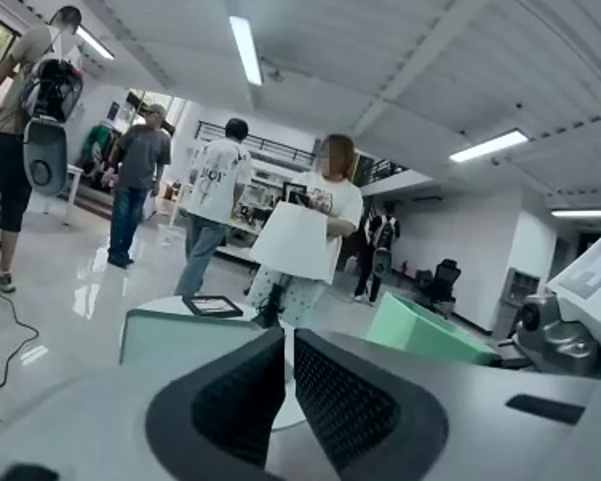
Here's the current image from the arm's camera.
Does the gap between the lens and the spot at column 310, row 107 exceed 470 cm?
No.
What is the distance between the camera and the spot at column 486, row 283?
397 cm.
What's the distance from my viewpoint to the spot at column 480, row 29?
124 cm.
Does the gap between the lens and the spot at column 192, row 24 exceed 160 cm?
Yes.
